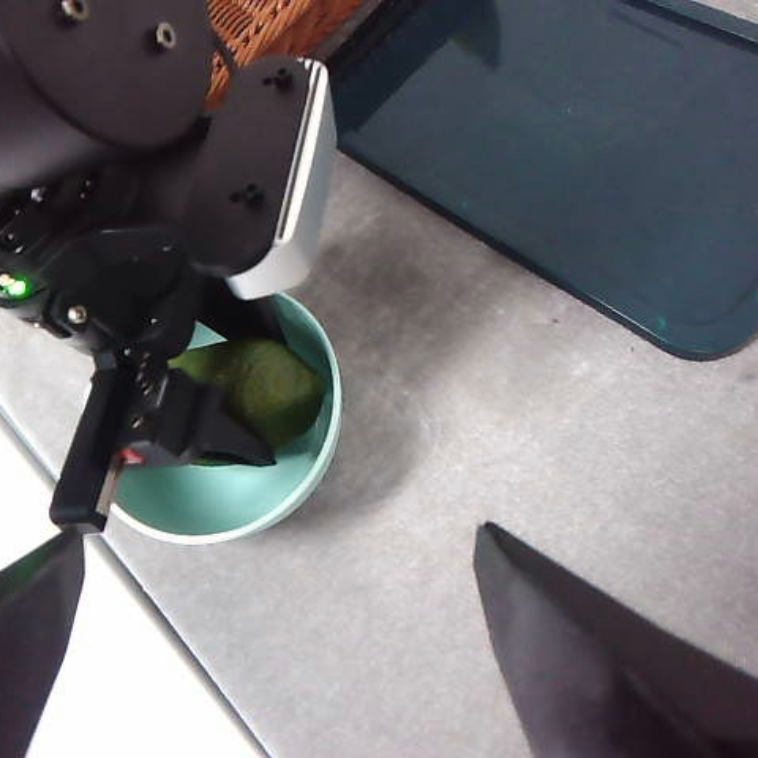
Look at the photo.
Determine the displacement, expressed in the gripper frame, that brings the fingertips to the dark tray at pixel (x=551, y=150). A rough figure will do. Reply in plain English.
Your fingertips get to the dark tray at pixel (x=551, y=150) if you move the hand 136 mm right, 48 mm up and 271 mm forward.
